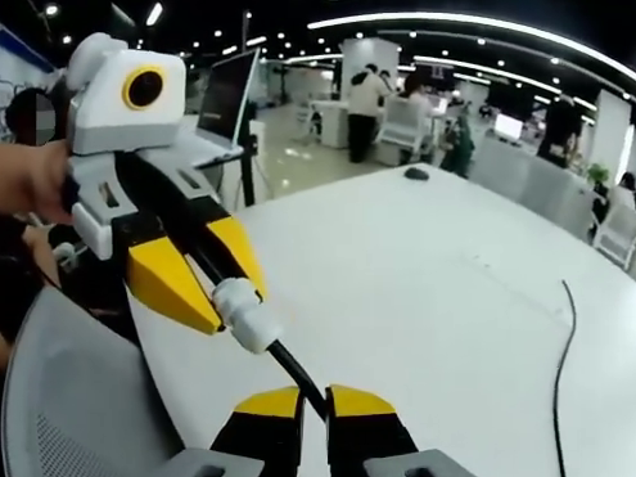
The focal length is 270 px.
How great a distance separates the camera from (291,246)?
1.726 feet

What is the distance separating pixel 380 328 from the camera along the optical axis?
363 millimetres

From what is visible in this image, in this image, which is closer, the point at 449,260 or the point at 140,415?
the point at 140,415

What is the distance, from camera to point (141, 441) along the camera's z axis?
18.0 cm

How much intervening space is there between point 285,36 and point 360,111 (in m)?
3.517

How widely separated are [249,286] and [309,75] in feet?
20.011

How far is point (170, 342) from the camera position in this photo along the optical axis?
0.312 m

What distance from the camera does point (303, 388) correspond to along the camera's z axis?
100mm

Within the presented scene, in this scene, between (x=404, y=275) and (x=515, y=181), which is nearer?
(x=404, y=275)

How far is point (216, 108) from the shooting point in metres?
0.637

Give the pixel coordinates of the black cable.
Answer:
(296, 372)

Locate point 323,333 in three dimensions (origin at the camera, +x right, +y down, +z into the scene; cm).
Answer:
(0.8, 12.8, 35.2)

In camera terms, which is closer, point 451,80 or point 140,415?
point 140,415

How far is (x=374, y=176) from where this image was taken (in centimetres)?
92.2

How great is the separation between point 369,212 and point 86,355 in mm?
638

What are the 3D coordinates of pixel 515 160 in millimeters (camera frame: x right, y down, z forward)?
(818, -335, 873)

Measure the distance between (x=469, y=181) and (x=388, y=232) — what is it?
67.2 centimetres

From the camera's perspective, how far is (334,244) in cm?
53.7
